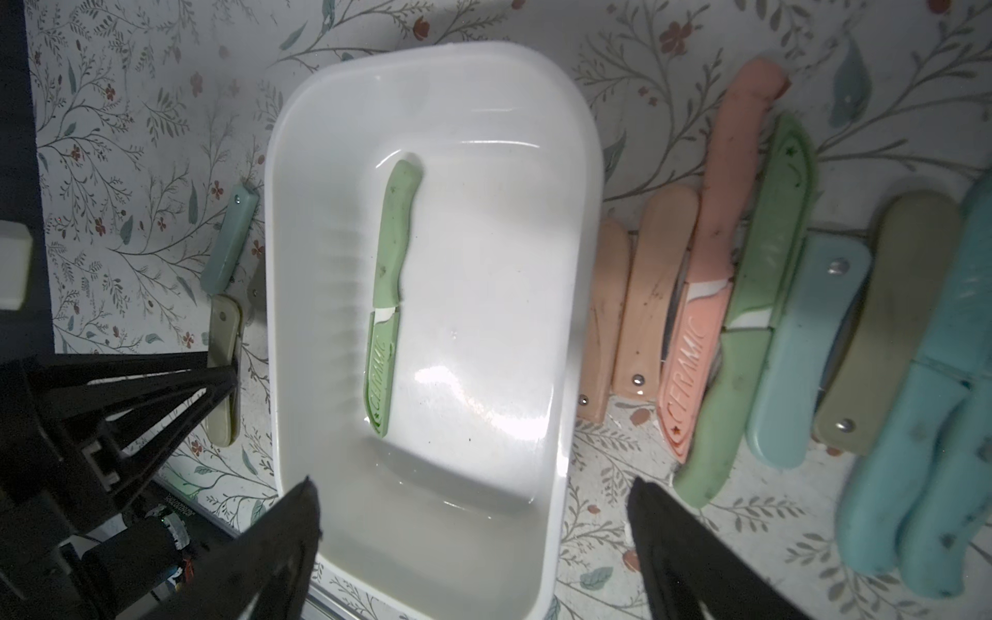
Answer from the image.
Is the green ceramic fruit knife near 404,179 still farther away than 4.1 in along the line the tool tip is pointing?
Yes.
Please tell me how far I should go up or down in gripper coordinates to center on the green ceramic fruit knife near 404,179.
Up by 2.2 in.
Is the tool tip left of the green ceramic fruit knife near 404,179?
No.
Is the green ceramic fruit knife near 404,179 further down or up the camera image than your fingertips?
Up.
